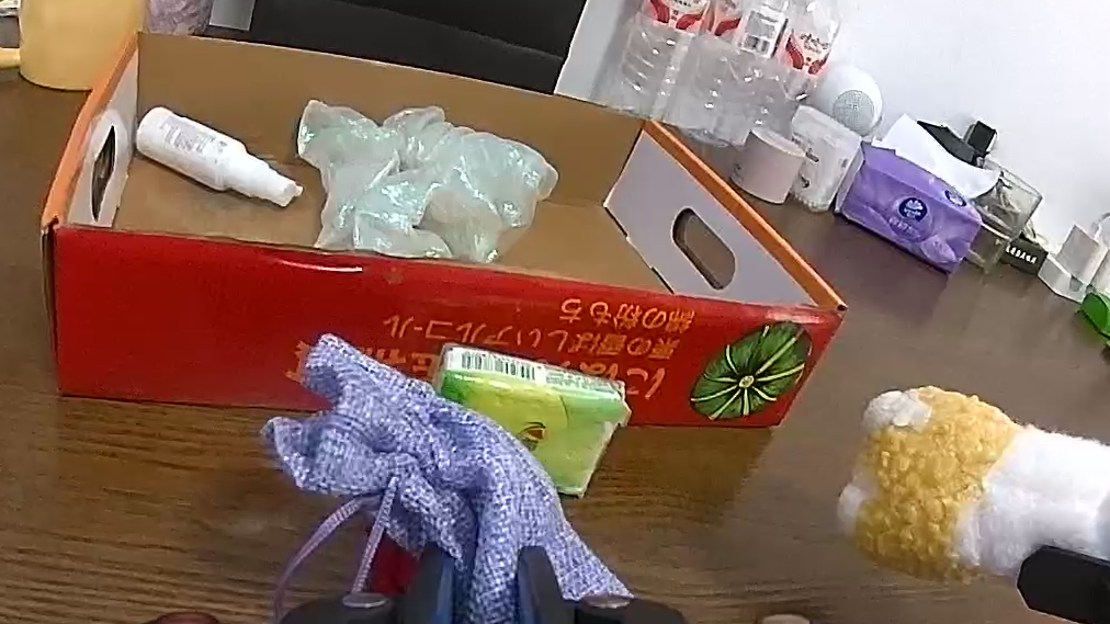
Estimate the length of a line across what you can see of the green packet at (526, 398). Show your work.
Real size ≈ 6.7 cm
Edges: (444, 348), (605, 446)
Size in pixels = √((605 − 444)² + (446 − 348)²) = 188 px
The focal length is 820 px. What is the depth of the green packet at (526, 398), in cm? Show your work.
Depth = focal length × real size / size in pixels = 820 × 6.7 / 188 = 29.2 cm
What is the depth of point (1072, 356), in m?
0.669
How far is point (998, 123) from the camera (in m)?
0.852
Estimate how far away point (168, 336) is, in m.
0.265
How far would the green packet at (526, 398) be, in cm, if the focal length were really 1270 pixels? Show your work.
Depth = focal length × real size / size in pixels = 1270 × 6.7 / 188 = 45.3 cm
